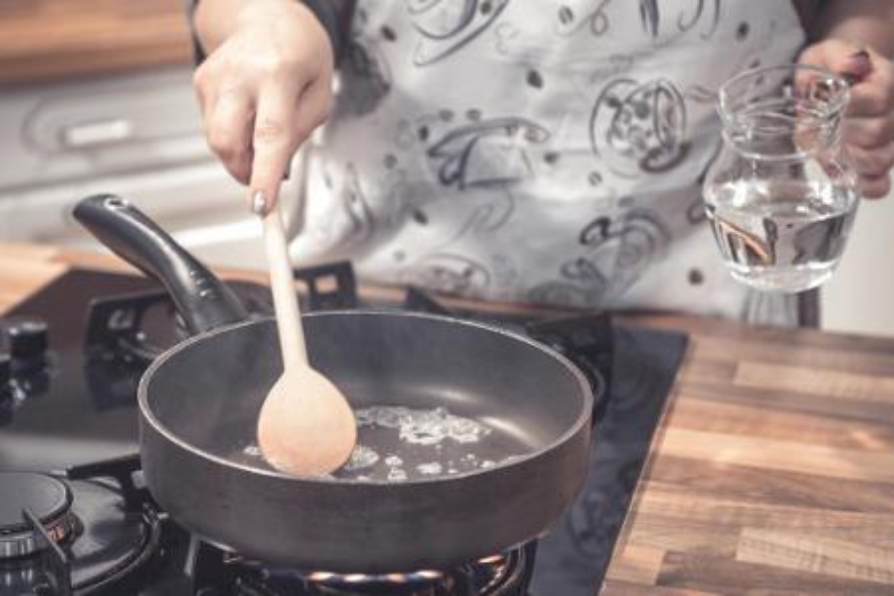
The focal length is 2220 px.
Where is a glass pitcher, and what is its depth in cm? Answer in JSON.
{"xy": [781, 177], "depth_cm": 150.2}
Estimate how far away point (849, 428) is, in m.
1.562
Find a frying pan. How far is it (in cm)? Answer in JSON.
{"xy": [368, 374], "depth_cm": 148.5}
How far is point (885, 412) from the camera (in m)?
1.590
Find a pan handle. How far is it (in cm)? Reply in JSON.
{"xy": [161, 261], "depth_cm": 150.4}
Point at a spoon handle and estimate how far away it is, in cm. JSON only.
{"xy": [283, 291], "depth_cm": 137.0}
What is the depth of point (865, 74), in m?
1.581
